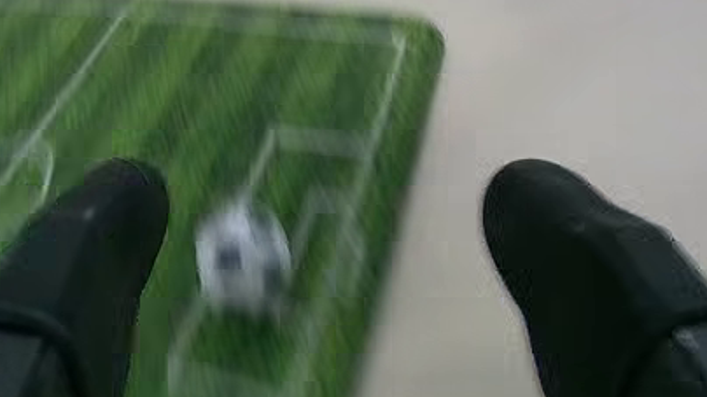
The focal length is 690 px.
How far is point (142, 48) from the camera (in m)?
0.252
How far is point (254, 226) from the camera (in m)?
0.175
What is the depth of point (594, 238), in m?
0.078
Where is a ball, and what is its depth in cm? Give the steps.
Pixel: (242, 254)
Edges: (196, 258), (291, 258)
Span in pixels = 291 − 196 = 95 px
Actual span ≈ 2.3 cm
Distance = focal length × actual span / span in pixels = 690 × 2.3 / 95 = 16.7 cm
